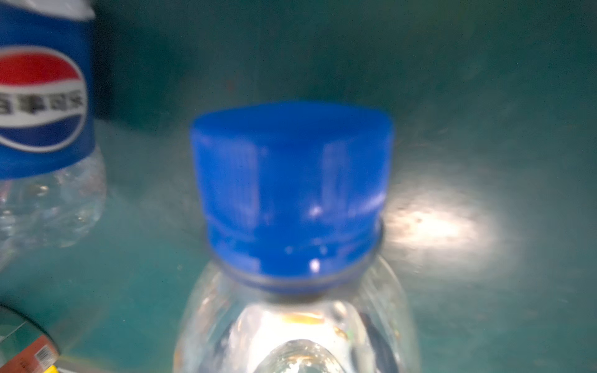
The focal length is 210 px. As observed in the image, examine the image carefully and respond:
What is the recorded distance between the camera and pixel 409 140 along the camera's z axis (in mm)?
71

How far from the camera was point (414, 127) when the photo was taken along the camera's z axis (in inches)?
2.71

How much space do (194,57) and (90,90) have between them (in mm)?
36

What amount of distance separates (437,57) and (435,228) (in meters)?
0.054

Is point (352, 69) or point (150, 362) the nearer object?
point (352, 69)

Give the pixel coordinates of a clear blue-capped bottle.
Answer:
(290,193)

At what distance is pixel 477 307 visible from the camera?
94 millimetres

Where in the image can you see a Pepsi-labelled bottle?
(42,112)

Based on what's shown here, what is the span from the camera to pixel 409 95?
6.6 centimetres

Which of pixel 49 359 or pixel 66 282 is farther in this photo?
pixel 49 359

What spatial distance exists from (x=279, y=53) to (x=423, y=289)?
10.6 cm

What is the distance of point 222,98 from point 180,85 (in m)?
0.016

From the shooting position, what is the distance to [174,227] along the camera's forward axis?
109mm

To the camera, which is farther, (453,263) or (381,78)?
(453,263)

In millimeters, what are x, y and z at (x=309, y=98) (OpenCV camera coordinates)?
(5, -34, 71)

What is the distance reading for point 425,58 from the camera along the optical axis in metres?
0.061

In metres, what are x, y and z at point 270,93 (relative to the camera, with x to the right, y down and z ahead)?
(-0.009, -0.036, 0.073)

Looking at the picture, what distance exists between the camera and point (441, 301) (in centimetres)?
9.6

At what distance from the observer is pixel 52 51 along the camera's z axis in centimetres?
5.9
